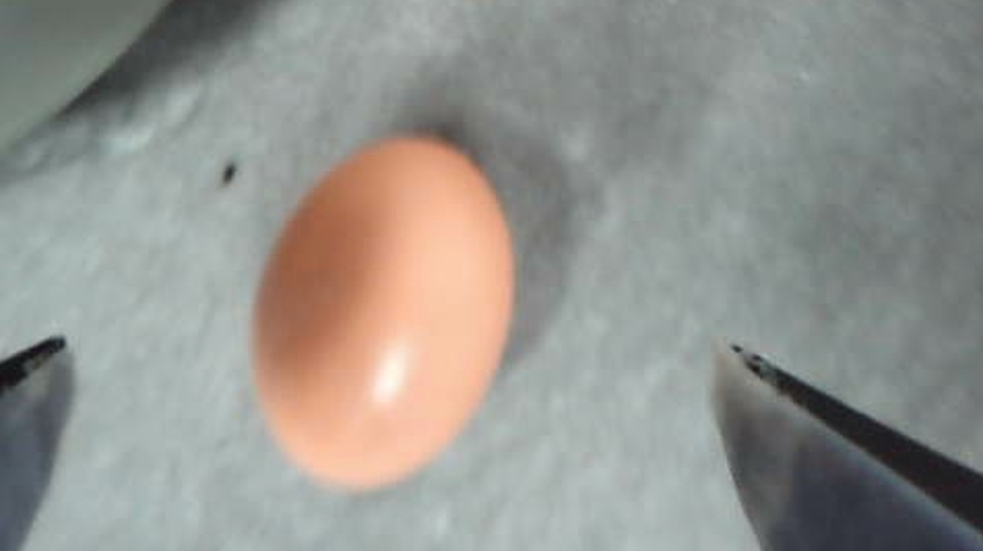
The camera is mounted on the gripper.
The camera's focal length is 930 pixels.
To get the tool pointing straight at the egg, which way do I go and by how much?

0.4 cm to the left; 0.1 cm up

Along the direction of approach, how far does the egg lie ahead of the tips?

about 1.4 cm

